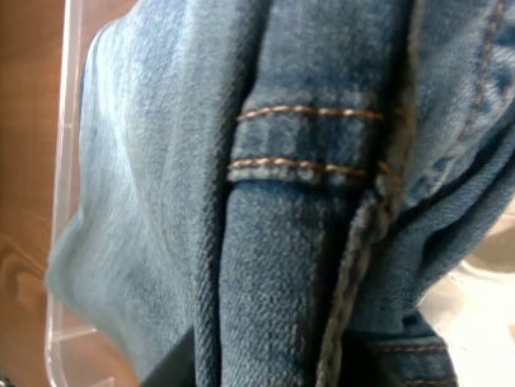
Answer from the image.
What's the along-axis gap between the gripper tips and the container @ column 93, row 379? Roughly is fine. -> 9 cm.
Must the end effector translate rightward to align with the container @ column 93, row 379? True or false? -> False.
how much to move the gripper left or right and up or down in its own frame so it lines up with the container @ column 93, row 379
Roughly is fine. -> 10 cm to the left / 12 cm down.
